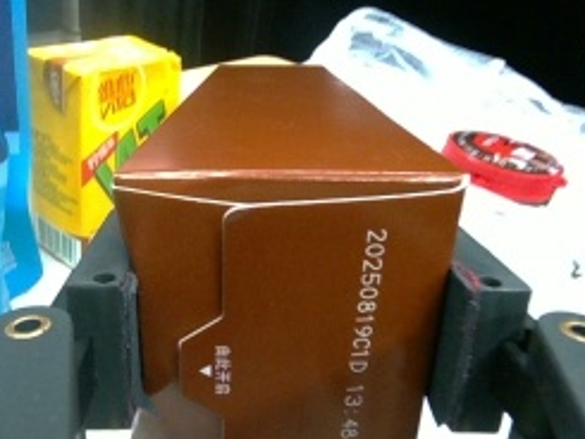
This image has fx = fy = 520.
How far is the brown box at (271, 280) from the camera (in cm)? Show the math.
Physical size: about 4.4 cm
Edges: (139, 280), (442, 280)
Size in pixels = 442 - 139 = 303 px
Depth = focal length * physical size / size in pixels = 520 * 4.4 / 303 = 7.6 cm
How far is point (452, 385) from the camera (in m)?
0.07
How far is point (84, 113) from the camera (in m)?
0.23
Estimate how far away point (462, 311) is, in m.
0.07
